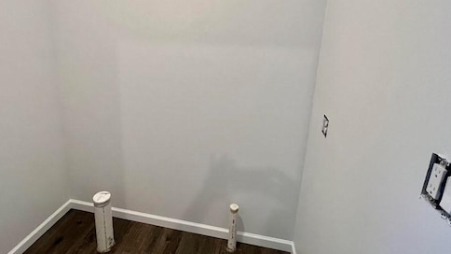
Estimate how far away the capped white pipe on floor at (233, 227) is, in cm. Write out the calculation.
Edge pixels: (234, 203), (231, 252)
Physical span: about 33.8 cm
Apparent span = sqrt((234 - 231)^2 + (252 - 203)^2) = 49 px
Focal length: about 270 px
Depth = focal length * physical span / apparent span = 270 * 33.8 / 49 = 186.2 cm
